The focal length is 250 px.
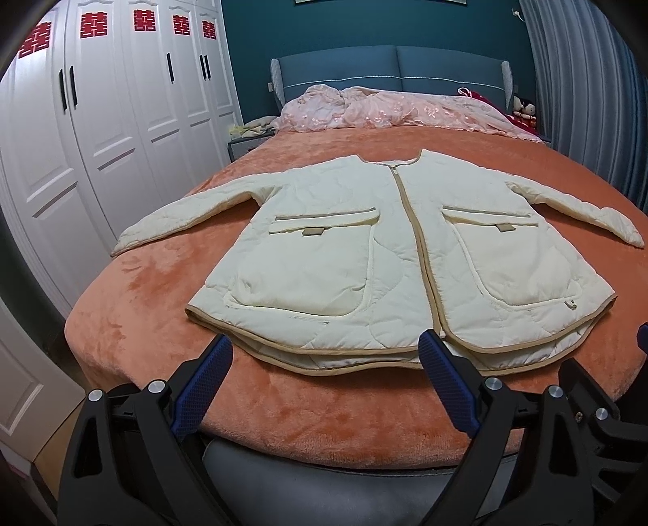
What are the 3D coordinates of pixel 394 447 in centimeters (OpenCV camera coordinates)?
(5.2, 13.6, 14.1)

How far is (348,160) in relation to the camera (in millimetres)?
590

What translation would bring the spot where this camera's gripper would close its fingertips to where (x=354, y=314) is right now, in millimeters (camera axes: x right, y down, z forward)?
(26, 9, 73)

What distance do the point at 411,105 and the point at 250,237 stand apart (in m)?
1.378

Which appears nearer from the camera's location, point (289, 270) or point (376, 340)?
point (376, 340)

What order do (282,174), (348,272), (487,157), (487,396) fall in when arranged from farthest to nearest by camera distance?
(487,157) > (282,174) > (348,272) > (487,396)

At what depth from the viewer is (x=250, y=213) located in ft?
1.535

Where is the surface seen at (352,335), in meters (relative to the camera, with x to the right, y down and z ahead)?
(0.022, 0.056, 0.186)

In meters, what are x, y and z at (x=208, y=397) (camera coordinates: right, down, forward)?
(-0.046, 0.054, 0.082)

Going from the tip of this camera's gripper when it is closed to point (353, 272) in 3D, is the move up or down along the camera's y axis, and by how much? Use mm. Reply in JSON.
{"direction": "up", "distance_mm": 26}

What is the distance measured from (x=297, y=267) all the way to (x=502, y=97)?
7.138 feet

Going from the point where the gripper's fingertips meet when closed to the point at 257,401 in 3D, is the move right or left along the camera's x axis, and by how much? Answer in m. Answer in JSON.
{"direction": "left", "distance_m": 0.054}

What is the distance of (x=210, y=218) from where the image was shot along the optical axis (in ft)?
1.560

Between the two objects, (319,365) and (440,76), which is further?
(440,76)

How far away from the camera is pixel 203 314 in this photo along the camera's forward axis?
234 mm

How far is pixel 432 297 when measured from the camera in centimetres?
20.7

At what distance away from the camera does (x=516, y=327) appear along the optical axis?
6.26 inches

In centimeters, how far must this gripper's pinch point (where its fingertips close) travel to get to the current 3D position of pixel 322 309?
8.3

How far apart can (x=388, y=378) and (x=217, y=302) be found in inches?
7.29

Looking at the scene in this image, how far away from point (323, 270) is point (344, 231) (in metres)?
0.082

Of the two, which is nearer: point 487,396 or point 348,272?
point 487,396

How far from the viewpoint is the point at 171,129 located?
114.6 cm

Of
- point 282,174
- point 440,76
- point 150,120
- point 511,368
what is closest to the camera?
point 511,368

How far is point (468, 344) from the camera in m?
0.160

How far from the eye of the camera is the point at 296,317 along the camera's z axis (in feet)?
0.695

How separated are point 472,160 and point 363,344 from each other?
714 millimetres

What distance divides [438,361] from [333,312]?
0.417 ft
